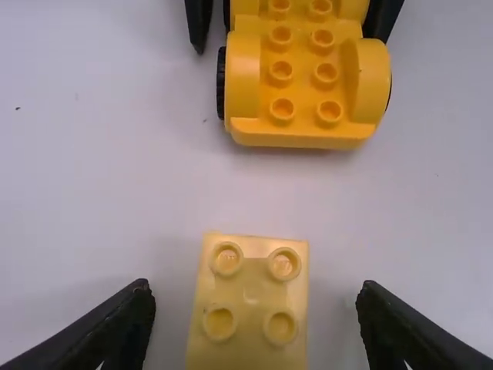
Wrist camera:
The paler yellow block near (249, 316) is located 1.3 cm from the end effector's fingertips.
